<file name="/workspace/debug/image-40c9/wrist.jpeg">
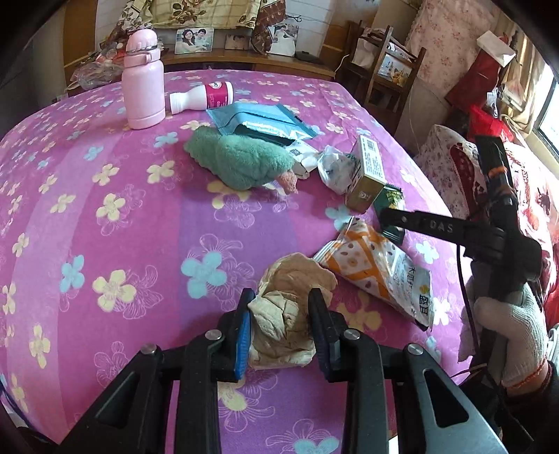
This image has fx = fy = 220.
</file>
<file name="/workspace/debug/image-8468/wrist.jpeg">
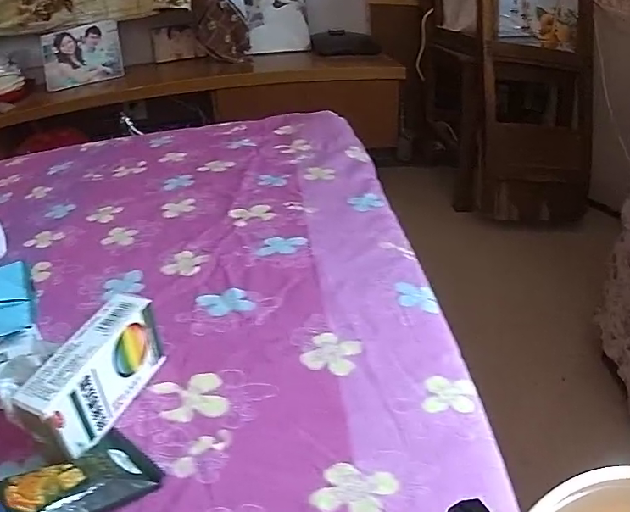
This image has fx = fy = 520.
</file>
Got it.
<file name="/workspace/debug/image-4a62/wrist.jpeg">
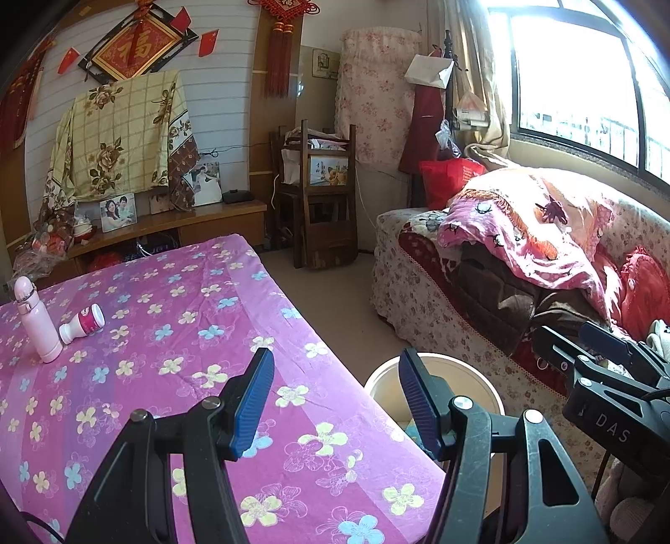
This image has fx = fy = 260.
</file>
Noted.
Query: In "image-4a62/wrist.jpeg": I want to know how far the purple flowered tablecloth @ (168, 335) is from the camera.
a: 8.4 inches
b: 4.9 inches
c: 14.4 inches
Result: c
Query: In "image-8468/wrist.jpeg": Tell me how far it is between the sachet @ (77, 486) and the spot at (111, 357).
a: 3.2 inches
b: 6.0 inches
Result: a
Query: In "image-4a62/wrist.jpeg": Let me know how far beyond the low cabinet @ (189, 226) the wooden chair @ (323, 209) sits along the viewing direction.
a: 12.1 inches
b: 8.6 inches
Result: a
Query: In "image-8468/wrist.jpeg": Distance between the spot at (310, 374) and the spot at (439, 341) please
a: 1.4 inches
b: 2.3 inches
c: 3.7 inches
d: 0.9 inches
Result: c
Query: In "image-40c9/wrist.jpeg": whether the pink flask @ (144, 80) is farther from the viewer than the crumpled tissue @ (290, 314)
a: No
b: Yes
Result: b
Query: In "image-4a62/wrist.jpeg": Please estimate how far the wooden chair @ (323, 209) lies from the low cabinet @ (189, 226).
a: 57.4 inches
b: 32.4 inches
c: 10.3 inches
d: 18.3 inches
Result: b
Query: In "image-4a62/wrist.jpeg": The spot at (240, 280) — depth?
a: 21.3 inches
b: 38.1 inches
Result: a
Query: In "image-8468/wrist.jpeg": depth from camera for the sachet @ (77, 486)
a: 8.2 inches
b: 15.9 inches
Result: a
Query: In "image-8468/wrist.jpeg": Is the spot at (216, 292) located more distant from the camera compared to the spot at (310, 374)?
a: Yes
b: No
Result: a
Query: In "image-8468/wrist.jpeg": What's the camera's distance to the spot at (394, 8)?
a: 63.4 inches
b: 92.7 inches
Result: a
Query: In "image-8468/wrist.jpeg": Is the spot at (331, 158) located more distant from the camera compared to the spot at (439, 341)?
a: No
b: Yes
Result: b
